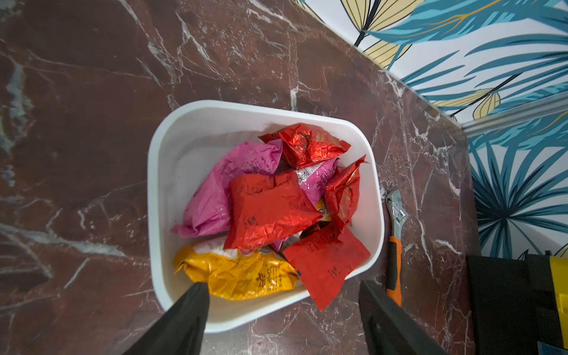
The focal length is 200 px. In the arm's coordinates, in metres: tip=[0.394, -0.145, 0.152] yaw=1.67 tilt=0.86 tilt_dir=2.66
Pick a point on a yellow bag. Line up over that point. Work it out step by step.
Yellow bag: pixel (240, 274)
Going straight down, the gripper lands at: (228, 261)
Error right in the picture ≈ 0.009 m
Error up in the picture ≈ -0.010 m
Picture right, in the arm's axes = (cos(yaw), sin(yaw)) = (cos(1.67), sin(1.67)) = (-0.099, 0.995)
Picture up, in the arm's axes = (-sin(yaw), cos(yaw)) = (-0.995, -0.099)
Move = error right × picture right + error up × picture up = 0.009 × (-0.099, 0.995) + (-0.010) × (-0.995, -0.099) = (0.009, 0.010) m
Goal = tip + move = (0.394, -0.145) + (0.009, 0.010) = (0.403, -0.135) m
Distance to move = √(0.009² + 0.010²) = 0.013 m
Lined up before moving (within 0.02 m)? 0.013 < 0.02, so yes
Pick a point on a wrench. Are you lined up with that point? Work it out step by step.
Wrench: pixel (394, 239)
Going straight down, the gripper lands at: (228, 261)
Error right in the picture ≈ 0.301 m
Error up in the picture ≈ 0.001 m
Picture right, in the arm's axes = (cos(yaw), sin(yaw)) = (cos(1.67), sin(1.67)) = (-0.099, 0.995)
Picture up, in the arm's axes = (-sin(yaw), cos(yaw)) = (-0.995, -0.099)
Move = error right × picture right + error up × picture up = 0.301 × (-0.099, 0.995) + 0.001 × (-0.995, -0.099) = (-0.031, 0.299) m
Goal = tip + move = (0.394, -0.145) + (-0.031, 0.299) = (0.363, 0.154) m
Distance to move = √((-0.031)² + 0.299²) = 0.301 m
Lined up (within 0.02 m)? 0.301 ≥ 0.02, so no
